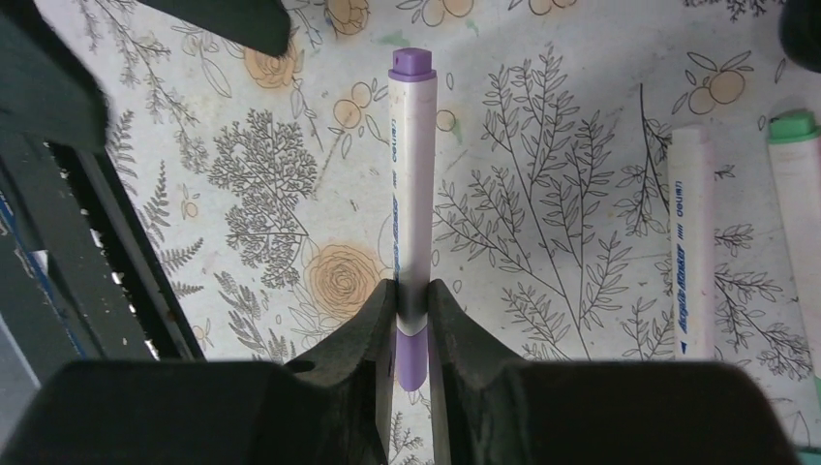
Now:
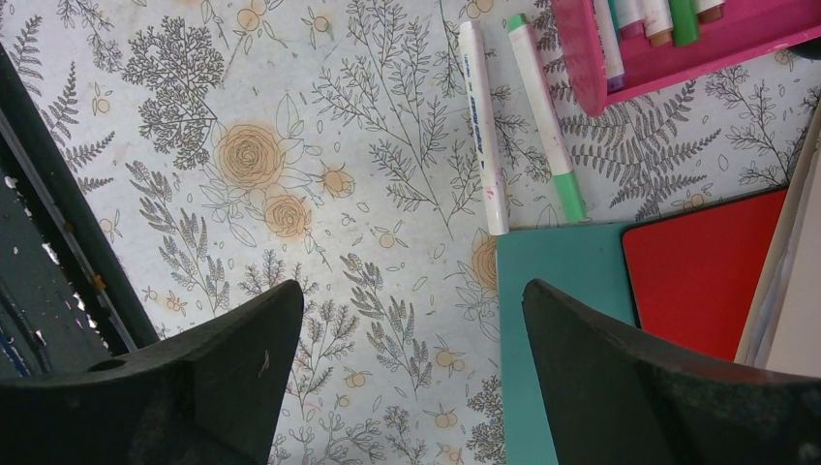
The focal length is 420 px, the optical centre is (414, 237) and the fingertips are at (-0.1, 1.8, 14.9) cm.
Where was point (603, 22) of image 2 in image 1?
out of view
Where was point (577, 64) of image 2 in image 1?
out of view
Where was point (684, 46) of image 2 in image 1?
out of view
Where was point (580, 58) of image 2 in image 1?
out of view
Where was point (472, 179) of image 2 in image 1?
[659, 355]
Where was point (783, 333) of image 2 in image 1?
out of view
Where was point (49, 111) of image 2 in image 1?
[144, 212]
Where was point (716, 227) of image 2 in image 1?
out of view
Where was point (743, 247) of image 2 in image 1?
out of view
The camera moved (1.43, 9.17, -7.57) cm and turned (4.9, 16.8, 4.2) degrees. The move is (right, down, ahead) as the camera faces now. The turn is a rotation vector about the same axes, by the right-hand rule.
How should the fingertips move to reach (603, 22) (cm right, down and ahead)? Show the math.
Match in image 1: out of view, so can't triangulate
Estimated depth ~ 21.4 cm
Right of the camera ~ 9.8 cm
Down from the camera ~ -11.1 cm
Offset = (right, down, depth) - fingertips = (9.8, -11.1, 21.4) - (-0.1, 1.8, 14.9) = (9.9, -12.9, 6.5) cm
Between the fingers? no
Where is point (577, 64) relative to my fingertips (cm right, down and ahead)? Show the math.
Match in image 1: out of view, so can't triangulate
Estimated depth ~ 22.4 cm
Right of the camera = (x - centre x) * depth / focal length = (577 - 414) * 22.4 / 420 = 8.7 cm
Down from the camera = (y - centre y) * depth / focal length = (64 - 237) * 22.4 / 420 = -9.2 cm
Offset = (right, down, depth) - fingertips = (8.7, -9.2, 22.4) - (-0.1, 1.8, 14.9) = (8.8, -11.0, 7.5) cm
Between the fingers? no
